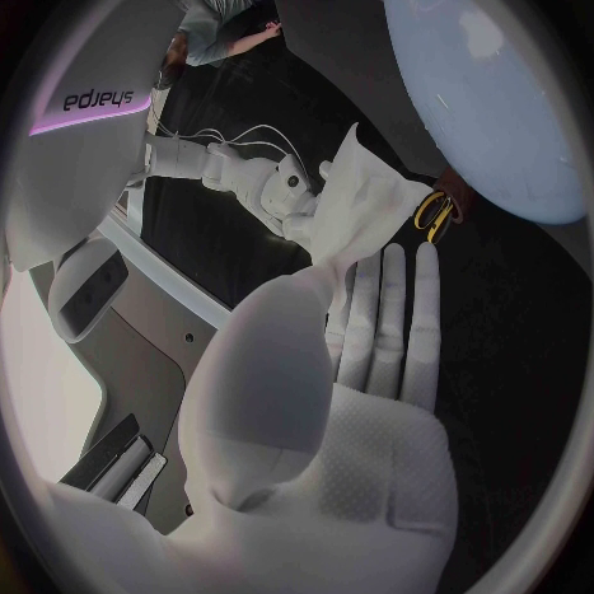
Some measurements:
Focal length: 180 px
Find the real distance, not the image one, between point (x=241, y=267) and the yellow-handled scissors at (x=435, y=213).

Roughly 50.7 inches.

Find the real distance, not the image one, between point (x=165, y=318) and point (x=169, y=326).

Roughly 2.4 inches.

Find the real distance, not the image one, between point (x=173, y=342) and point (x=223, y=124).

Roughly 50.8 inches.

Find the real distance, not the image one, between point (x=192, y=255) and point (x=162, y=221).

Roughly 14.6 inches.

depth check: point (x=169, y=326) beyond the yellow-handled scissors at (x=435, y=213)? (Y/N)

Y.

Which is closer: point (x=173, y=342), point (x=223, y=124)?

Point (x=223, y=124).

